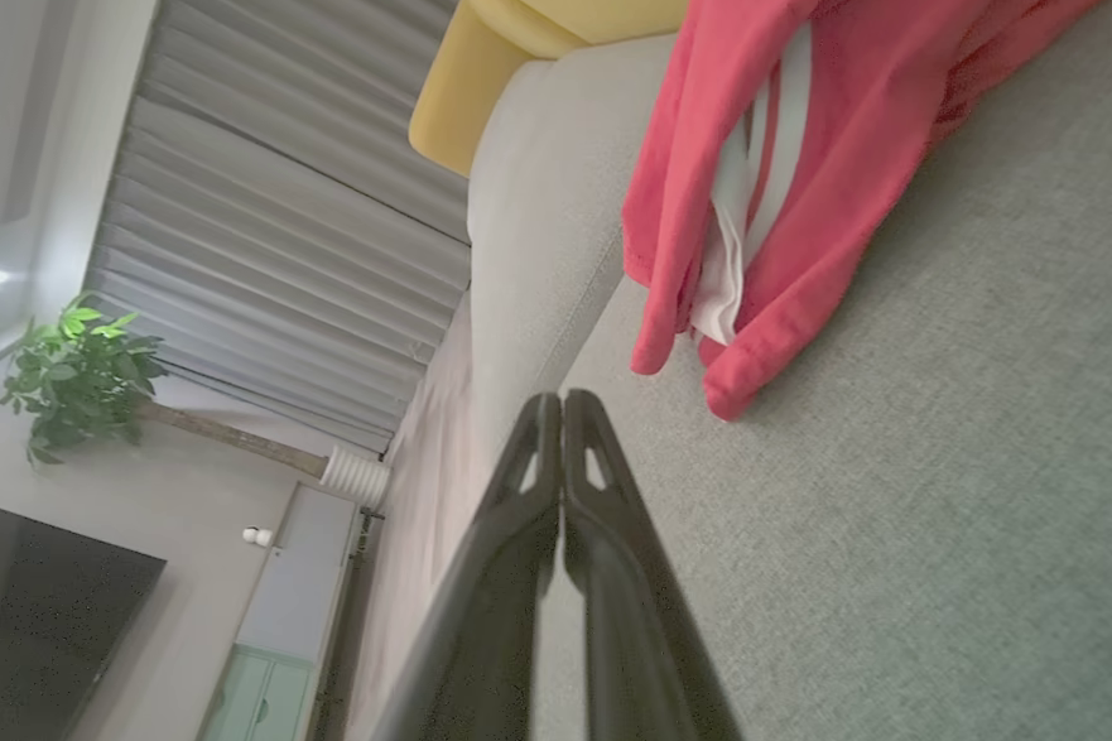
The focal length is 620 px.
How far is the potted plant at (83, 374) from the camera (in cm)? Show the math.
Actual span: about 75.5 cm
Opposite edges: (49, 464), (103, 324)
Span in pixels = sqrt((103 - 49)^2 + (464 - 324)^2) = 150 px
Depth = focal length * actual span / span in pixels = 620 * 75.5 / 150 = 312.1 cm
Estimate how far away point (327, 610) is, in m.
2.654
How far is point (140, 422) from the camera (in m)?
3.460
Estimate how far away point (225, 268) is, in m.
3.774
